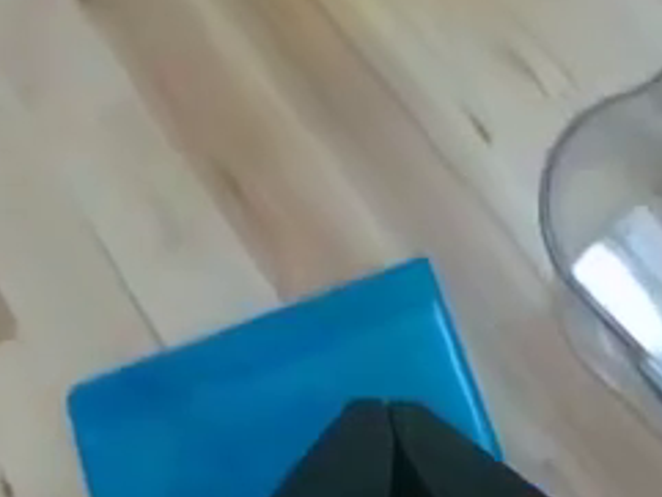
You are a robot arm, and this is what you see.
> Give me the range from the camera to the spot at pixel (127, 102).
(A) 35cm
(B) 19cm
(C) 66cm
A
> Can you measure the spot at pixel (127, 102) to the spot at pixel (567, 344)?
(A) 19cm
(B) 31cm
A
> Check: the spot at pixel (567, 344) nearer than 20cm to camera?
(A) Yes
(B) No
B
